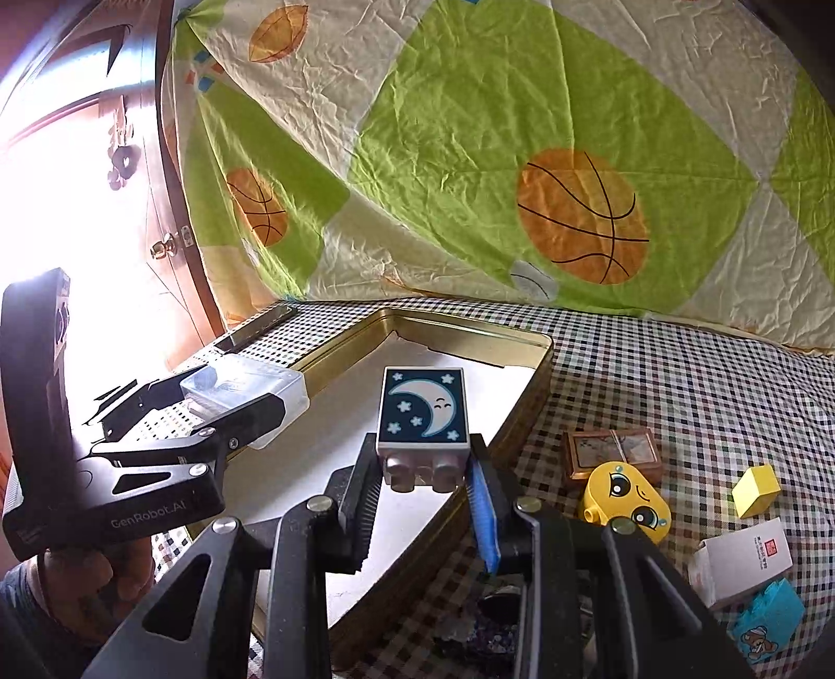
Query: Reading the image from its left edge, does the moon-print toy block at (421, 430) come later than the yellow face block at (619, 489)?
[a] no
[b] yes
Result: a
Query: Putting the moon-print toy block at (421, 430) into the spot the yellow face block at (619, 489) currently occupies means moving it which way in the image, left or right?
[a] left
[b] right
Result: b
